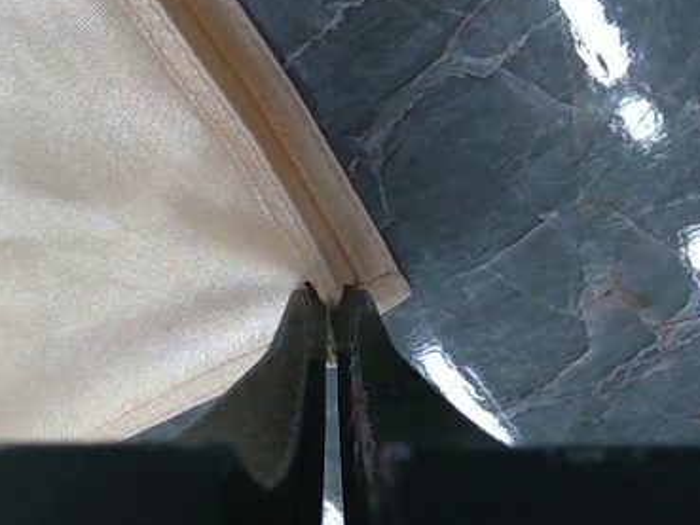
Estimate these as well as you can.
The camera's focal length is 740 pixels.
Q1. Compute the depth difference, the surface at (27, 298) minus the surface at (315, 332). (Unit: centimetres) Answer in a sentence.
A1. The gap is 4.6 cm.

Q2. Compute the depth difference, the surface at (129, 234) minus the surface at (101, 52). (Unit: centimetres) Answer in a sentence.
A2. The gap is 2.1 cm.

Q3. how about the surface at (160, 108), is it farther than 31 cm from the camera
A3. no

